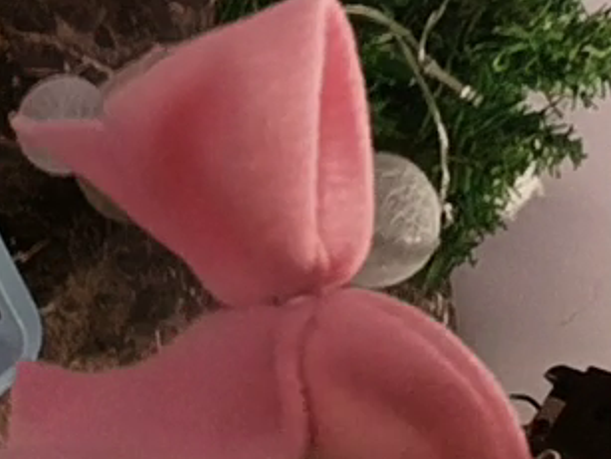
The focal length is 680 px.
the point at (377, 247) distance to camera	23.5cm.
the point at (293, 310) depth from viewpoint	10.8cm.
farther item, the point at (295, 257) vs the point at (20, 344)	The point at (20, 344).
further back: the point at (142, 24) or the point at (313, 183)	The point at (142, 24).
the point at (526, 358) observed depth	86.7cm.
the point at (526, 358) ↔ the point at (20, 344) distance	74.7cm.
